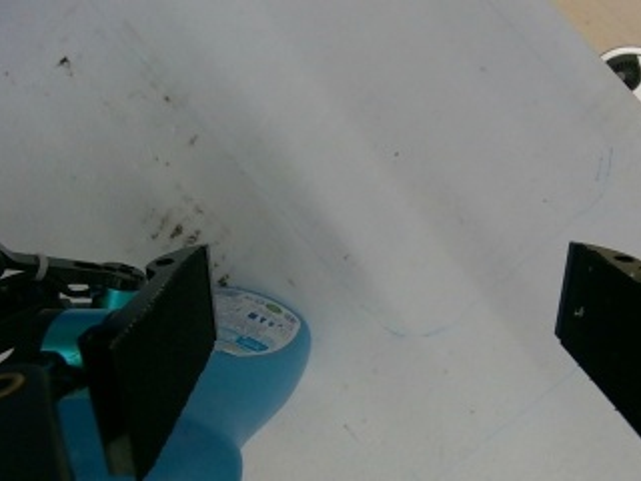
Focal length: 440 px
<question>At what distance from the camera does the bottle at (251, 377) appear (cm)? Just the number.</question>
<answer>20.5</answer>
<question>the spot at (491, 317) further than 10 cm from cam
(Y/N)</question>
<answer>Y</answer>
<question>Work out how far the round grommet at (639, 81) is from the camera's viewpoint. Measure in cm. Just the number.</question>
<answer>26.2</answer>
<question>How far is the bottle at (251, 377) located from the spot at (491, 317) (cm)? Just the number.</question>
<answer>15.4</answer>
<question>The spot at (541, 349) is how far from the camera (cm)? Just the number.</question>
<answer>26.5</answer>
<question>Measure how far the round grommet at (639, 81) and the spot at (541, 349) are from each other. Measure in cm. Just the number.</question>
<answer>17.9</answer>
